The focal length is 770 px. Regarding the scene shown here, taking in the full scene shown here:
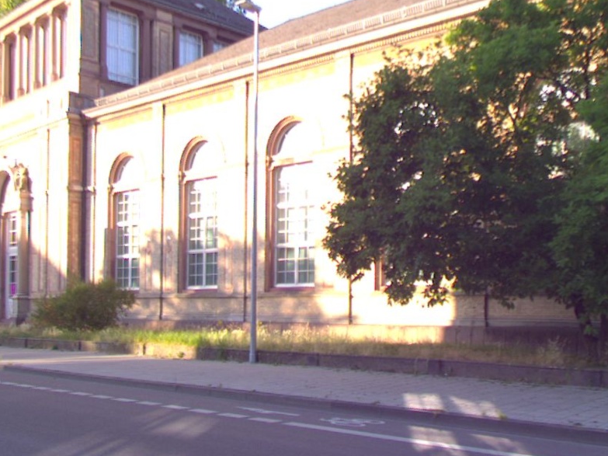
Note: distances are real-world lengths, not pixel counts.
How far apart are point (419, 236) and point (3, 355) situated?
1535 cm

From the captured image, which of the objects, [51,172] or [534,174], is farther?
[51,172]

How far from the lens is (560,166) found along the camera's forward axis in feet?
54.6

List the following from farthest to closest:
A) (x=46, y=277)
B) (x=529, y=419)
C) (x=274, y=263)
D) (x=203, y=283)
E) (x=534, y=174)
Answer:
(x=46, y=277), (x=203, y=283), (x=274, y=263), (x=534, y=174), (x=529, y=419)

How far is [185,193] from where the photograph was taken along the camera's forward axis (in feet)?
102

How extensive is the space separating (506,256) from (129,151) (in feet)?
72.1

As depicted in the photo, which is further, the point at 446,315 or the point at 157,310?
the point at 157,310

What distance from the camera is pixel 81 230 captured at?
35.3 metres

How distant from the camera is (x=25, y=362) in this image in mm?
21485

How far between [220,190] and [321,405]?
58.2 feet

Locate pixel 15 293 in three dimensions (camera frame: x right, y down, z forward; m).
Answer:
(-13.59, 3.03, 37.29)

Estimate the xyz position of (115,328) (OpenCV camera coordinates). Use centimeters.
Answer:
(-672, 353, 2791)

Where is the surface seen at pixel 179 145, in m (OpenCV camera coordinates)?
(-4.84, -3.12, 31.12)

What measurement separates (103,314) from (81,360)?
17.6ft

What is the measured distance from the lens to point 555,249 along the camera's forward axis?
546 inches

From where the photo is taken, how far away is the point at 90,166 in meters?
35.3

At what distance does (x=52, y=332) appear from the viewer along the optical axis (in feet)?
86.6

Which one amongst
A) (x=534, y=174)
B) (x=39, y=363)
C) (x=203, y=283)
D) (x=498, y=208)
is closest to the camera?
(x=498, y=208)

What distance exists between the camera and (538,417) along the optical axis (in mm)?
10176

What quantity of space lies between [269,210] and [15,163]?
57.9ft

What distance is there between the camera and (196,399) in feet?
45.5

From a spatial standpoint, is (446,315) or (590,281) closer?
(590,281)

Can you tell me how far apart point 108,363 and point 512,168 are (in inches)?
454
